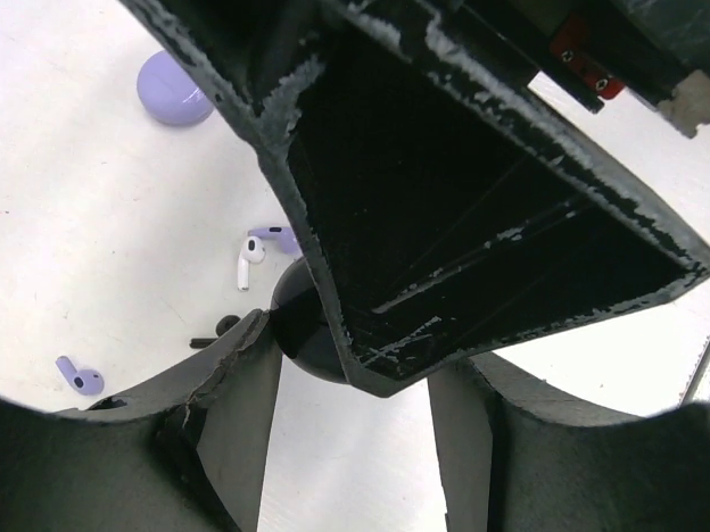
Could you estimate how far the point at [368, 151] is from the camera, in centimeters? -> Roughly 6.7 cm.
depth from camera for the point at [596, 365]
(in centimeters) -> Roughly 25.1 cm.
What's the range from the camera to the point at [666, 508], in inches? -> Roughly 1.5 in.
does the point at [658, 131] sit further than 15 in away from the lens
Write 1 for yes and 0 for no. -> 0
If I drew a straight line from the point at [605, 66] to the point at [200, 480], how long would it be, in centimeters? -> Roughly 9.9 cm.
